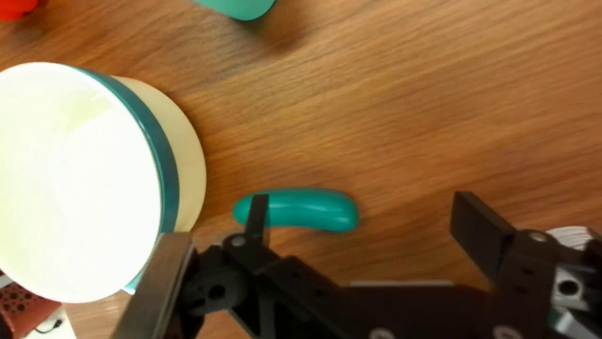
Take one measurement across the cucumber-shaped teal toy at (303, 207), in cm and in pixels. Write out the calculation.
True size: about 7.3 cm
Edges: (237, 202), (357, 212)
Size in the image = sqrt((357 - 237)^2 + (212 - 202)^2) = 120 px
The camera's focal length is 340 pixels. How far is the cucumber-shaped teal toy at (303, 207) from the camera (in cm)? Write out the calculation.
Depth = focal length * true size / size in the image = 340 * 7.3 / 120 = 20.7 cm
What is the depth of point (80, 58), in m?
0.23
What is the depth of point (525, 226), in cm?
19.1
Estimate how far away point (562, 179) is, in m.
0.18
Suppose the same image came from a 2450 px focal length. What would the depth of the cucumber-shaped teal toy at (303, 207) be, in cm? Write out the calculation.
Depth = focal length * true size / size in the image = 2450 * 7.3 / 120 = 149.0 cm
